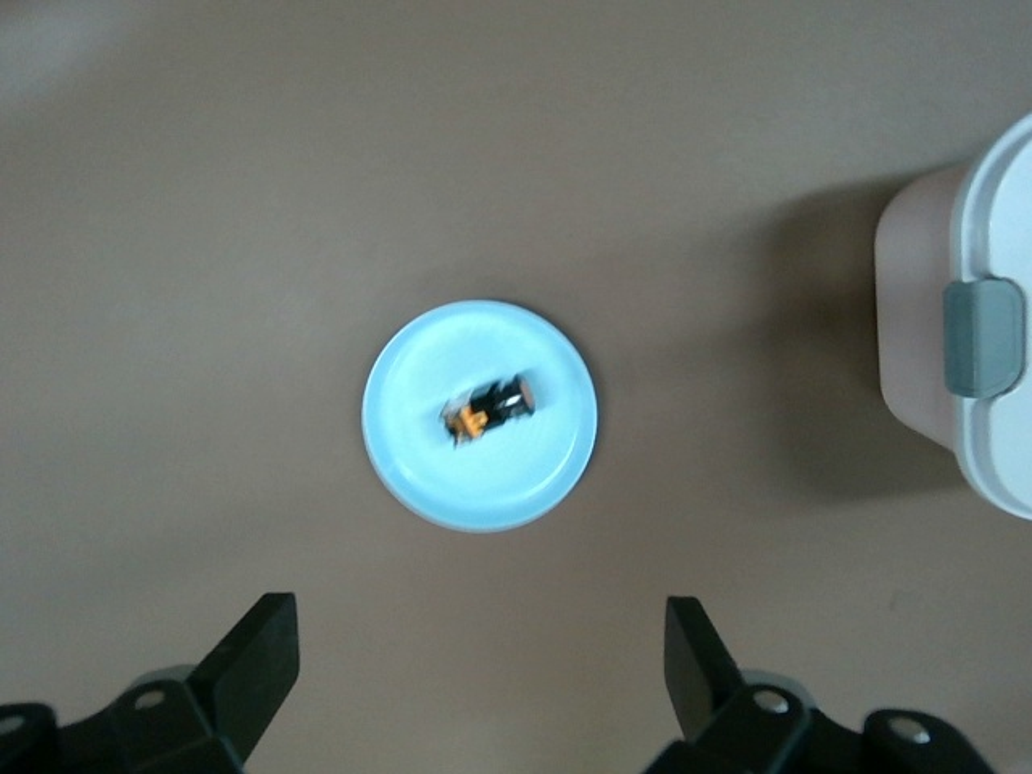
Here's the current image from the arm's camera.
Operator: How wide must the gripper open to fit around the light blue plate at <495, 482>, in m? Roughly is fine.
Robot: approx. 0.19 meters
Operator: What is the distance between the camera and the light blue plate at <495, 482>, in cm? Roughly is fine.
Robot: approx. 52 centimeters
